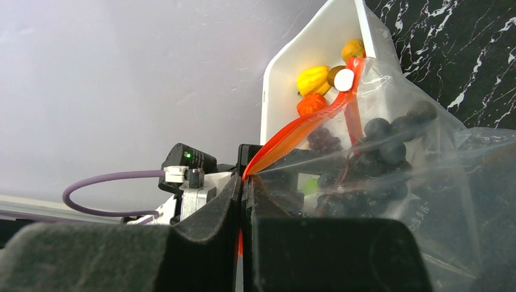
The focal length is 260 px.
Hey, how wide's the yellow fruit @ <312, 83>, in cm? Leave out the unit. 7.8
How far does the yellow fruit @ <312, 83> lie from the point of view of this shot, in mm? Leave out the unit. 681
